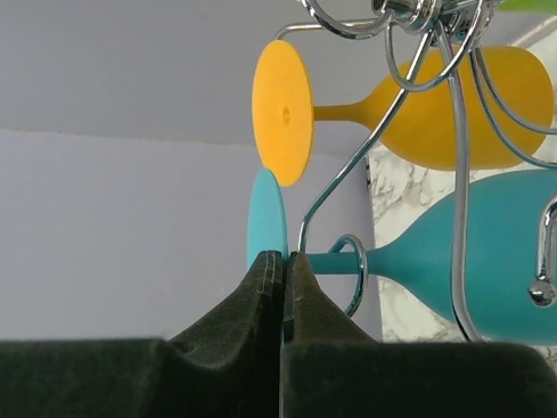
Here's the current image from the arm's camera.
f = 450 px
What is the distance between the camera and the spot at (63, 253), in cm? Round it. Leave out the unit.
66

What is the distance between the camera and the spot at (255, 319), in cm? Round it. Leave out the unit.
9

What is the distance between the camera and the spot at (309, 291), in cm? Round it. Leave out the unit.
11

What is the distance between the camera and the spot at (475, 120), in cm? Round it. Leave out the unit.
26

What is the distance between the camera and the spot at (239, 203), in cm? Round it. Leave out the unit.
77

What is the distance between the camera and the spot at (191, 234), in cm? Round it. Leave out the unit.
73

